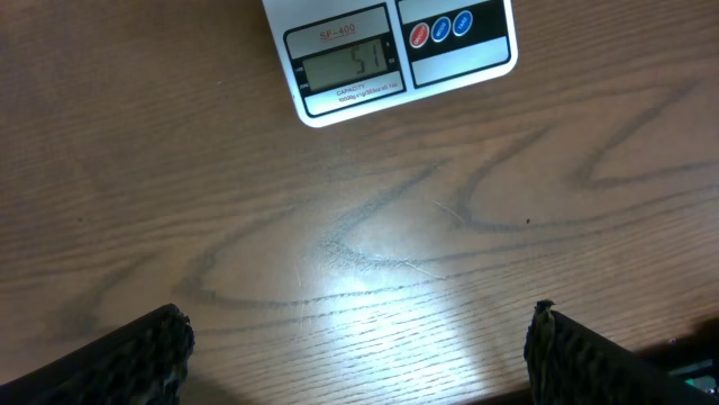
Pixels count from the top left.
Which horizontal and vertical shift centers the end effector on the white scale near x=375, y=54? In inches, please. Roughly is fine. Just the number. Use signs: + is left and down.
[+0, -2]

depth from camera for the display near x=355, y=62
In inches, please. Roughly is fine. Just the number.
9

How far must the end effector travel sideways and vertically to aim directly at the display near x=355, y=62? In inches, please. Roughly is fine. Just the number. Count left and down as positive.
[+0, -2]

